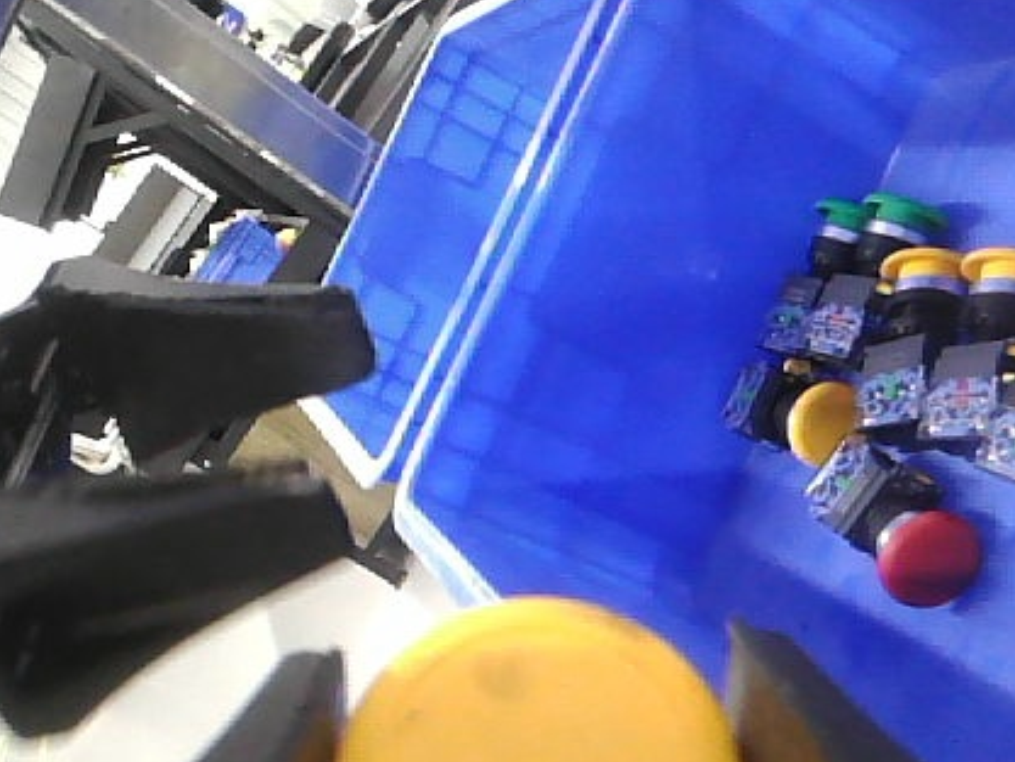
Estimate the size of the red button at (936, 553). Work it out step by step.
True span ≈ 3.7 cm
Edges: (893, 597), (967, 523)
Apparent span = √((967 − 893)² + (597 − 523)²) = 105 px
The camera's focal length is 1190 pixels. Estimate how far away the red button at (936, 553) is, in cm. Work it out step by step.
Distance = focal length × true span / apparent span = 1190 × 3.7 / 105 = 41.9 cm
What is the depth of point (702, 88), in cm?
56.3
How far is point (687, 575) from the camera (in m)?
0.59
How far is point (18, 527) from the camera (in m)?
0.21
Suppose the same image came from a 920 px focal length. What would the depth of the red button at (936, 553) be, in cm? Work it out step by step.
Distance = focal length × true span / apparent span = 920 × 3.7 / 105 = 32.4 cm
